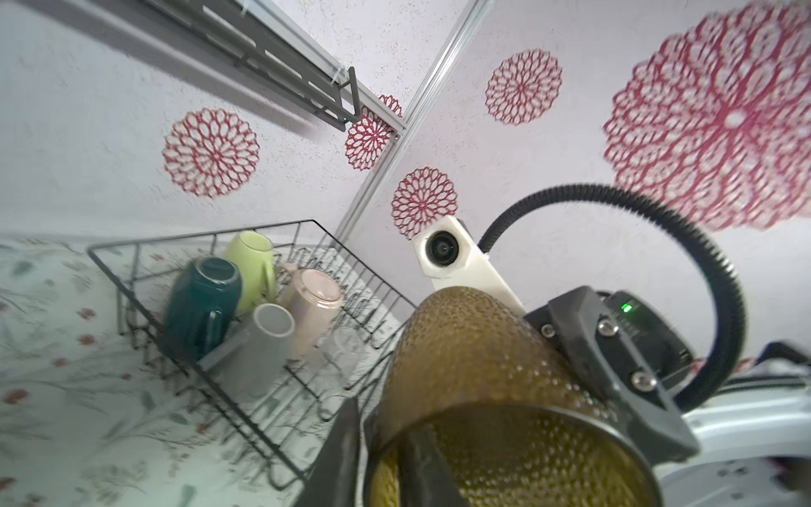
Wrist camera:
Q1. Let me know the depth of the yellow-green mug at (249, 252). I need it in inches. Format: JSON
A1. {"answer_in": 17.3}

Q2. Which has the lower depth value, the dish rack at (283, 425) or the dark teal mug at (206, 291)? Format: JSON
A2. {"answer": "dark teal mug"}

